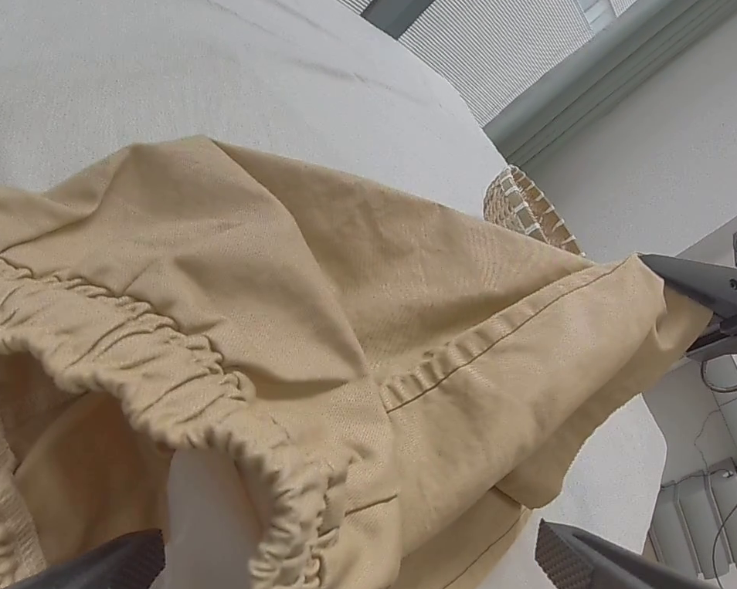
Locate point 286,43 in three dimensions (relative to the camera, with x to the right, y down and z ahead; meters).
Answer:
(-0.099, -0.324, 0.465)

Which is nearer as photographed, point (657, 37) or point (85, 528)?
point (85, 528)

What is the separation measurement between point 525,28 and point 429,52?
0.41 meters

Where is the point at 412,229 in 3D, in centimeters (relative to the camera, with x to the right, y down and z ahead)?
(2.8, -4.0, 24.8)

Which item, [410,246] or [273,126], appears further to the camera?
[273,126]

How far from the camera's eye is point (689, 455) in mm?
2007

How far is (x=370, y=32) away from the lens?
957mm

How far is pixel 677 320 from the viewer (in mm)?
199

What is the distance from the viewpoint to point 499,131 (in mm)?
1635

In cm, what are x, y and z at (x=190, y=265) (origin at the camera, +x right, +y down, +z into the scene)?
(-4.7, -0.8, 10.0)

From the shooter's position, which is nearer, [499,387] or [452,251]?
[499,387]

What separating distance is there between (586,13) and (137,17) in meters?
1.75

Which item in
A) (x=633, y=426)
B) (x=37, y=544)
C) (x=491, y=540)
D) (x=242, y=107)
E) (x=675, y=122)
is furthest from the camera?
(x=675, y=122)

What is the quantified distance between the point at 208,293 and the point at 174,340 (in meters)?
0.02

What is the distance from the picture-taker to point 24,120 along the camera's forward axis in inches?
6.31

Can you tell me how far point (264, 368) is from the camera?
100 millimetres

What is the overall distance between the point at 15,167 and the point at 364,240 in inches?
7.40

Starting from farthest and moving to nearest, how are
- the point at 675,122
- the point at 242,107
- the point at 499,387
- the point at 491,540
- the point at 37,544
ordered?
the point at 675,122 → the point at 242,107 → the point at 491,540 → the point at 499,387 → the point at 37,544

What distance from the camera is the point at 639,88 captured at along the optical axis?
1.57m

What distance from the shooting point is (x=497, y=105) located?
1.65 meters

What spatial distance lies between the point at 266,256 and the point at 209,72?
277 mm

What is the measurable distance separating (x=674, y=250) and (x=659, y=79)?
0.79 meters

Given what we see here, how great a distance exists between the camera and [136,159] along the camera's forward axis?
137 millimetres
